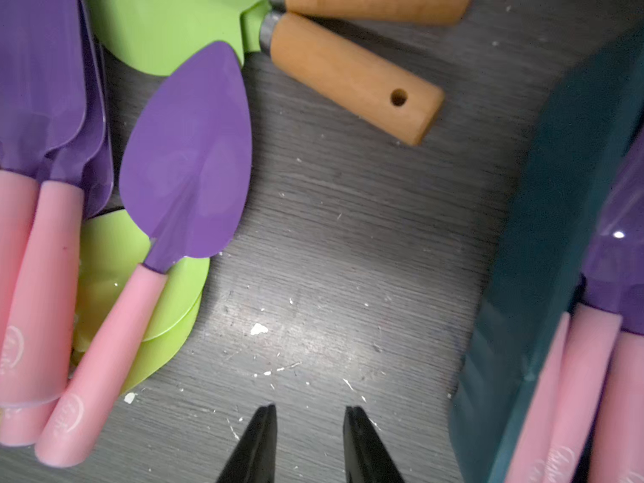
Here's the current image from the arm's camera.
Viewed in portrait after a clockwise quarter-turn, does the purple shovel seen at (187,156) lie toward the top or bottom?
top
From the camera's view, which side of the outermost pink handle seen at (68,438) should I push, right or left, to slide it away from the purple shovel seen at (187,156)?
right
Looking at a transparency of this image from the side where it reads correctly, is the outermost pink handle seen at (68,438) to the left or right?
left
